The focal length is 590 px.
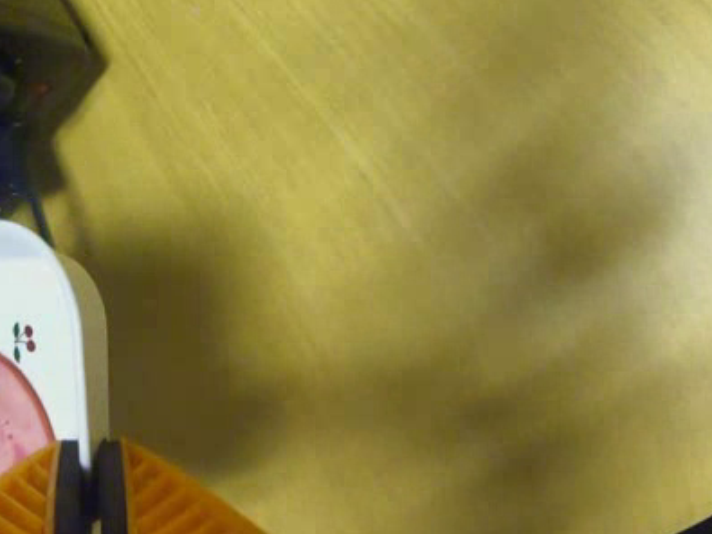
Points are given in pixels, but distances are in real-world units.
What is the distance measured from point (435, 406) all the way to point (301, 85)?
6.64 inches

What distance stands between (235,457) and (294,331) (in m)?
0.090

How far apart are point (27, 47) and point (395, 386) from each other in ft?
0.821

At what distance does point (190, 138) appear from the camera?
28.5cm

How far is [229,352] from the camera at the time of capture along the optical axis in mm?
293

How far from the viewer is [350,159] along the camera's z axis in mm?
250

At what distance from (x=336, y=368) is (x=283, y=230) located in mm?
76

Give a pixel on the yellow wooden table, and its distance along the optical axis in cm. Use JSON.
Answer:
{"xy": [464, 78], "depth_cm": 22.2}

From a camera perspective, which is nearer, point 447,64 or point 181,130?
point 447,64

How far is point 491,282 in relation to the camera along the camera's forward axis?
0.757 ft

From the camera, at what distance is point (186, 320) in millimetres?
302

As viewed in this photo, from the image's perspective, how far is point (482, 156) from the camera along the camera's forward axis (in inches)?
8.86

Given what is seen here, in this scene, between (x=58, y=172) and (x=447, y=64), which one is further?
(x=58, y=172)

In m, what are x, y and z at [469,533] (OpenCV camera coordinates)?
(0.065, 0.134, 0.242)

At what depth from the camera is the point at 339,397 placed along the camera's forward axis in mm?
268

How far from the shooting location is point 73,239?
329 mm

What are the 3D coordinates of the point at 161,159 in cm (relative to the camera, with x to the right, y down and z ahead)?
(-10.2, -6.5, 29.6)

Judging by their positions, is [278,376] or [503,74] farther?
[278,376]
